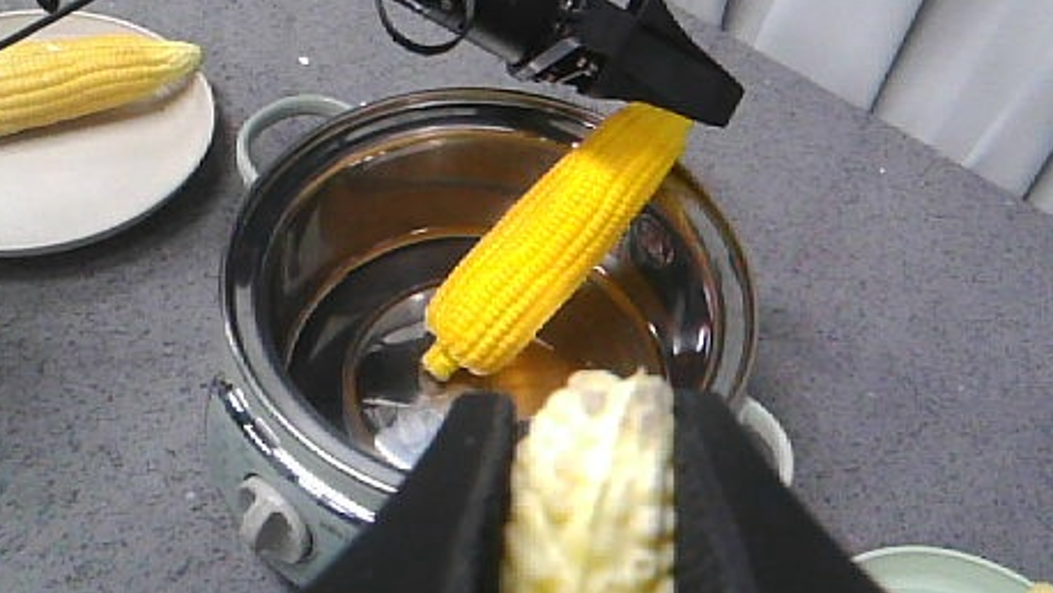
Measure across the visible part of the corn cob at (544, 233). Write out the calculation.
Physical size ~ 4.8 cm
Edge pixels: (513, 205), (588, 272)
Size in pixels = sqrt((588 - 513)**2 + (272 - 205)**2) = 101 px
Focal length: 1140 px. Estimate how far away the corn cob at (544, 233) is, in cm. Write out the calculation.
Depth = focal length * physical size / size in pixels = 1140 * 4.8 / 101 = 54.2 cm
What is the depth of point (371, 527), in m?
0.088
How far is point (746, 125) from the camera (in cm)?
80.6
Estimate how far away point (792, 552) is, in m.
0.085
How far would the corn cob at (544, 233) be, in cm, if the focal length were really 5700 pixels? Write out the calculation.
Depth = focal length * physical size / size in pixels = 5700 * 4.8 / 101 = 270.9 cm
